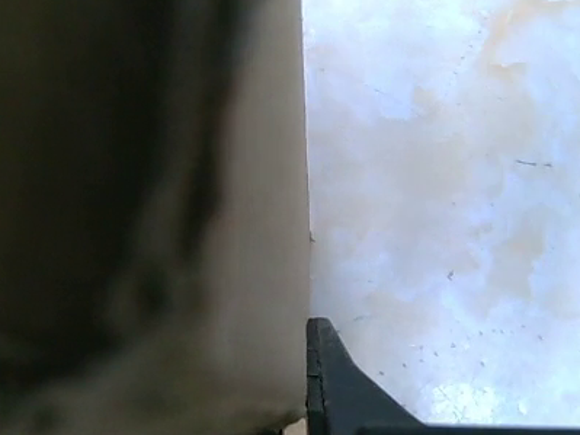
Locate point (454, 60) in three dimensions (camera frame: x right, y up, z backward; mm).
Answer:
(59, 56, -206)

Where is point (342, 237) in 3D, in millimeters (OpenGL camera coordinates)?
(18, -7, -197)

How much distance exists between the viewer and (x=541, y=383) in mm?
183

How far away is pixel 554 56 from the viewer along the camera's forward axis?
8.02 inches

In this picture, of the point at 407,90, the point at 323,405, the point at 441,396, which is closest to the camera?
the point at 323,405

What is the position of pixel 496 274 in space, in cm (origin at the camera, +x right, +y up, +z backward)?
(7.0, -1.9, -19.1)

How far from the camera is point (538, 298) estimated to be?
0.619ft

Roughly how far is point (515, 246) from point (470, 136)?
42 millimetres

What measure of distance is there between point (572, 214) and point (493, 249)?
0.030 metres

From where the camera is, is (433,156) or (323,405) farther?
(433,156)

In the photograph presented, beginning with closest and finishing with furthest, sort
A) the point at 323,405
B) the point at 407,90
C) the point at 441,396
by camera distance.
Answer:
the point at 323,405 < the point at 441,396 < the point at 407,90

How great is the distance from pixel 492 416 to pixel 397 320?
4.4 centimetres

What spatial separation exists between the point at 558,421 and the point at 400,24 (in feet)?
0.488

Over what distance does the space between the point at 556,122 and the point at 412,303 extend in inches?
3.22

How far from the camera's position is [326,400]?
0.088 m

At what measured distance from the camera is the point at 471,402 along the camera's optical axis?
184mm

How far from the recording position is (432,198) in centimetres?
19.7

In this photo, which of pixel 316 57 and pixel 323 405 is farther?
pixel 316 57

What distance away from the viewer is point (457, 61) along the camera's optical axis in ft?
0.675

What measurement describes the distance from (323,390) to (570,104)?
0.158 metres

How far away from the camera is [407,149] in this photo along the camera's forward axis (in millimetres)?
201

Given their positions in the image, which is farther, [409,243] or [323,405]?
[409,243]

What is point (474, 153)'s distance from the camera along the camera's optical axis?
19.9cm
